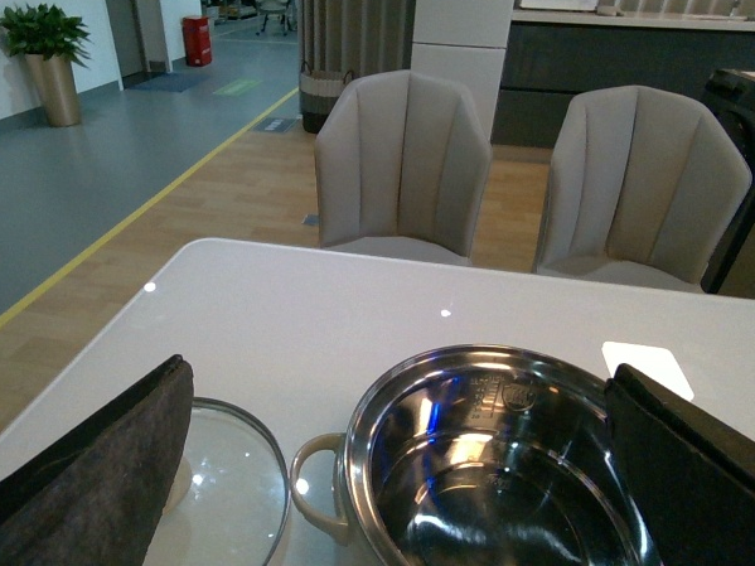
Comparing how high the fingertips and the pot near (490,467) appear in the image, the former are higher.
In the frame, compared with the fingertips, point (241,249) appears higher.
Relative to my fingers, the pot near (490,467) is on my right.
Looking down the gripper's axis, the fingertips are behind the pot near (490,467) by 21.1 cm.
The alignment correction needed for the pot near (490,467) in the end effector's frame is 11.2 cm right and 29.2 cm down.
